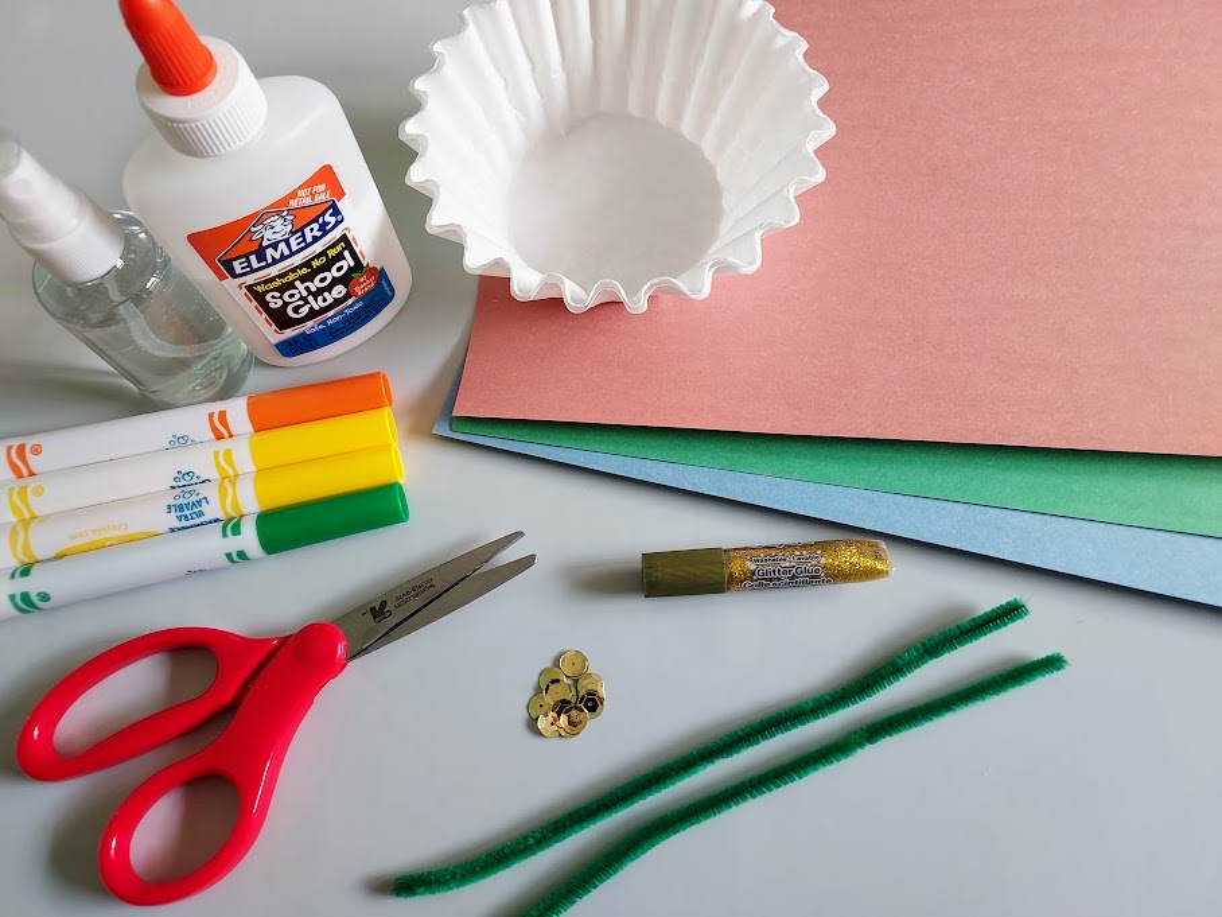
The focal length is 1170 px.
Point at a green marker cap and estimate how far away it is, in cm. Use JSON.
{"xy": [331, 517], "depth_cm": 38.1}
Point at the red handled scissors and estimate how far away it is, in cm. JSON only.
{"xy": [256, 718], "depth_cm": 35.5}
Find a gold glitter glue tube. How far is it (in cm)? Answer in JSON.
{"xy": [765, 566], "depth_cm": 36.9}
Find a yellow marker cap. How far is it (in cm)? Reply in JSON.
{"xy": [327, 477], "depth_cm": 38.3}
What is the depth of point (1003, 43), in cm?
46.7
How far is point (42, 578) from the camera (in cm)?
37.3
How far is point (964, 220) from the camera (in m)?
0.431
